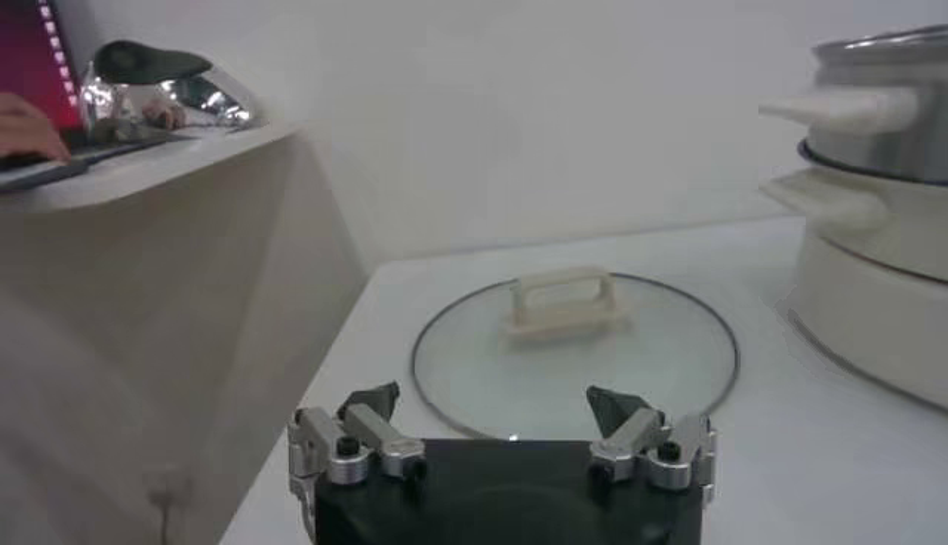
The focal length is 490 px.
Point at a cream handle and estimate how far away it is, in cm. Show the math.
Location: (566, 305)
Edges: (511, 312), (614, 295)
Size in pixels = √((614 − 511)² + (312 − 295)²) = 104 px
True size ≈ 9.2 cm
Distance = focal length × true size ÷ size in pixels = 490 × 9.2 ÷ 104 = 43.3 cm
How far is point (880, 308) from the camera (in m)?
0.315
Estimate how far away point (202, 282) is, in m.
0.717
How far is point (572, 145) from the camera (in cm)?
62.0
